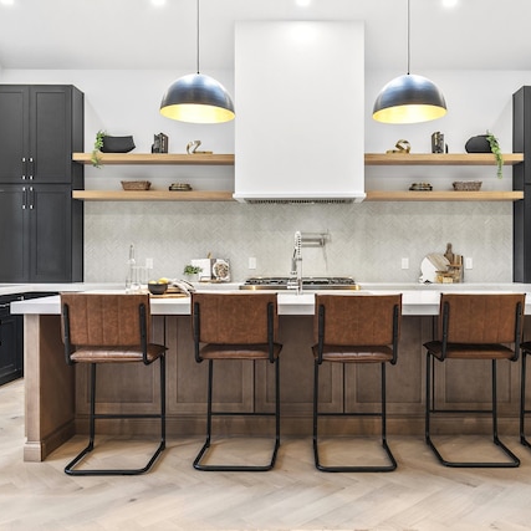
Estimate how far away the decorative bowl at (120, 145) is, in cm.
546.9
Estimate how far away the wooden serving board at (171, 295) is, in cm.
323.4
